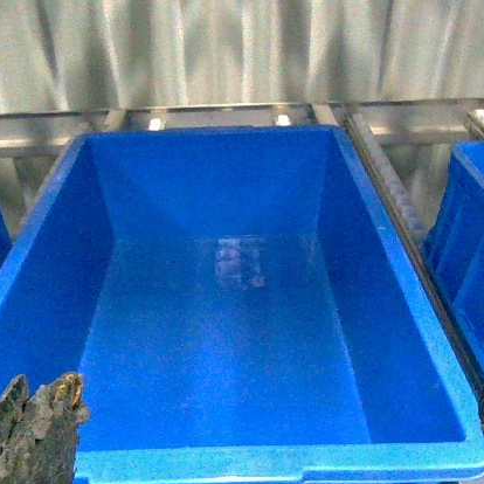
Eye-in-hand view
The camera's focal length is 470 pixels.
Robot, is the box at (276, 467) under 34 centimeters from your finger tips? yep
